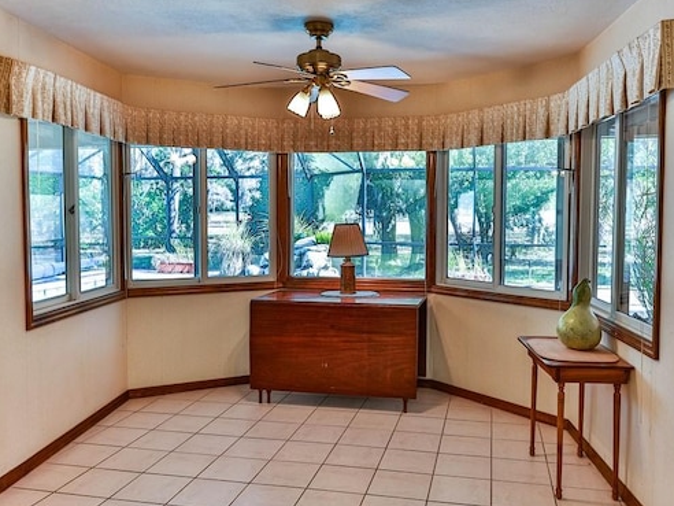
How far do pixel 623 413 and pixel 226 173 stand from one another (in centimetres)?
310

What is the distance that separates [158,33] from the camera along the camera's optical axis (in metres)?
3.12

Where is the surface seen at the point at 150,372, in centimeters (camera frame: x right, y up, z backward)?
(-135, -86, -424)

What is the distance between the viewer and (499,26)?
2.93 m

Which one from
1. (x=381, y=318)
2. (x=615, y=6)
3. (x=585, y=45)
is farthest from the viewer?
(x=381, y=318)

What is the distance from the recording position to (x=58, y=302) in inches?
133

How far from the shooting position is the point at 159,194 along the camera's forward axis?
423 cm

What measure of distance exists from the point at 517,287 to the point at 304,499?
1992mm

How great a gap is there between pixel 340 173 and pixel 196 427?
6.91 ft

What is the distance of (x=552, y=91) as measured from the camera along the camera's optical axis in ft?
11.5

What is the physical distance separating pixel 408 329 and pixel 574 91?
69.4 inches

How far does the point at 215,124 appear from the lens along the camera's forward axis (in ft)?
13.8

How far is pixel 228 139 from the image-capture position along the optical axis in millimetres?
4257

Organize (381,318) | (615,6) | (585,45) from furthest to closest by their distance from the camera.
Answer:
(381,318) > (585,45) > (615,6)

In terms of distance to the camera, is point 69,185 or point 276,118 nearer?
point 69,185

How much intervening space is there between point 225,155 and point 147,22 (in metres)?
1.51

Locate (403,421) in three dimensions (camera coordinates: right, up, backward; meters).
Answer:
(0.43, -1.08, -3.70)

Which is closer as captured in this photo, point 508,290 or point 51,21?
point 51,21

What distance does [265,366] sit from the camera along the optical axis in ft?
13.3

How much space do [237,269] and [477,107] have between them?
7.02 ft

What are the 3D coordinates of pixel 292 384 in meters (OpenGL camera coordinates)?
(-0.31, -0.91, -4.00)

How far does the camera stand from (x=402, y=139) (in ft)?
13.9

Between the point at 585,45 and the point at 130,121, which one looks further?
the point at 130,121
